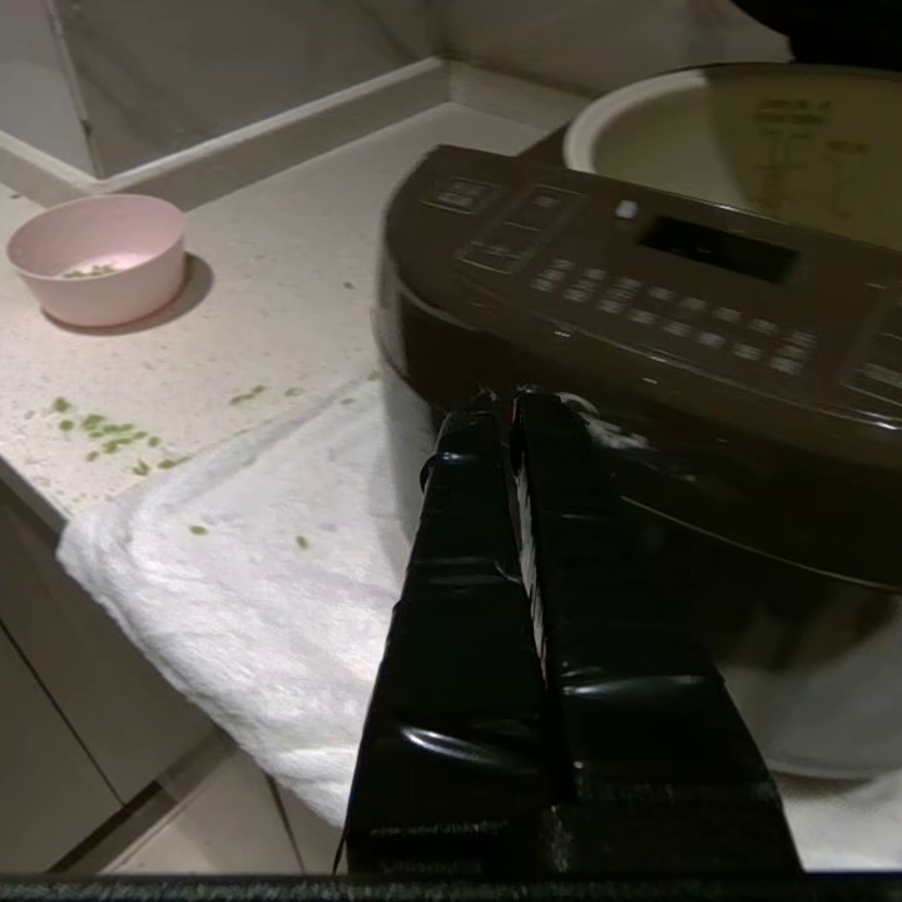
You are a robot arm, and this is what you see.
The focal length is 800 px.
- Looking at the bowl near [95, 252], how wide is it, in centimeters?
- 12.1 cm.
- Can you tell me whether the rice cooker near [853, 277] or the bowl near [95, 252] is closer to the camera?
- The rice cooker.
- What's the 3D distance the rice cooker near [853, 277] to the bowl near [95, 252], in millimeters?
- 556 mm.
